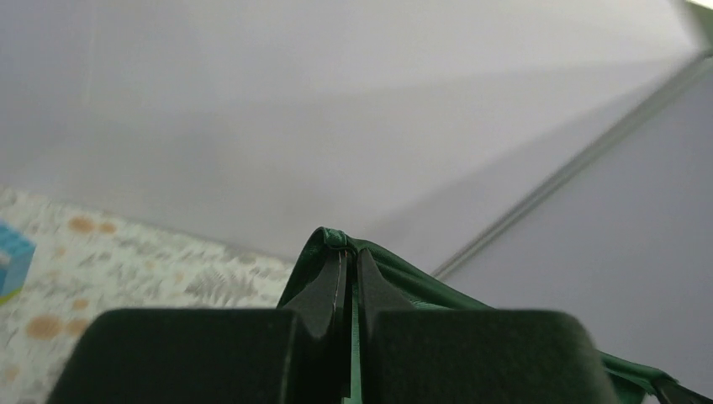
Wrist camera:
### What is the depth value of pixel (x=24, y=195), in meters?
0.630 m

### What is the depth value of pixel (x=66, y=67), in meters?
0.505 m

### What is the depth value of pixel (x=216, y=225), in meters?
0.788 m

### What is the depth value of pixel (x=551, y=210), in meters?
0.934 m

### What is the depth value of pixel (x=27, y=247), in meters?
0.471 m

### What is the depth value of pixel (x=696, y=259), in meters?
0.698 m

